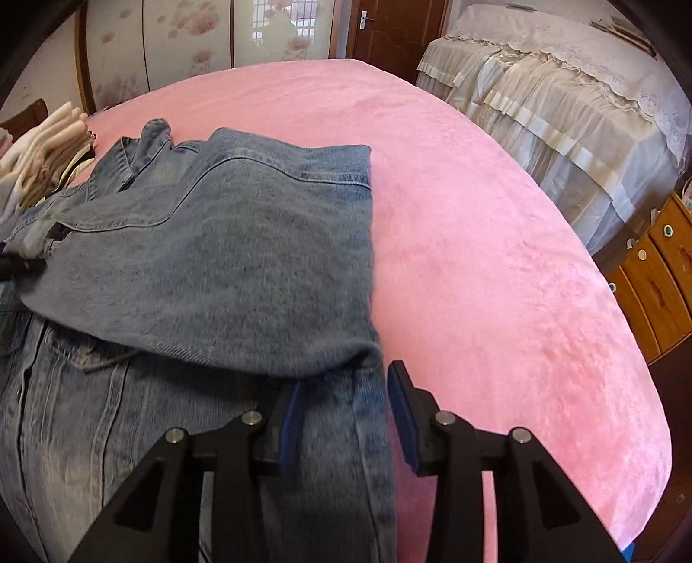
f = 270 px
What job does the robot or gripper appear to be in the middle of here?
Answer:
It seems to be folding a garment laid out on a bed or padded surface.
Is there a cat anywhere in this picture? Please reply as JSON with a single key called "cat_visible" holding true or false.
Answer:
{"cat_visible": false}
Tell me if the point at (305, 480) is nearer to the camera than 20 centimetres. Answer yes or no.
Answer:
Yes
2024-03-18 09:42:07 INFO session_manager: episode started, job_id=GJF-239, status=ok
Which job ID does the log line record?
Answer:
The log line records the job ID GJF-239.
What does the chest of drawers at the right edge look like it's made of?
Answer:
It looks like it's made of wood.
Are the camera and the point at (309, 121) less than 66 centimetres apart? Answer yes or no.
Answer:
Yes
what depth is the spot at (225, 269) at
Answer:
I'd estimate 12.1 centimetres.
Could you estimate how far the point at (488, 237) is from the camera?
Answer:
The depth is 19.9 centimetres.
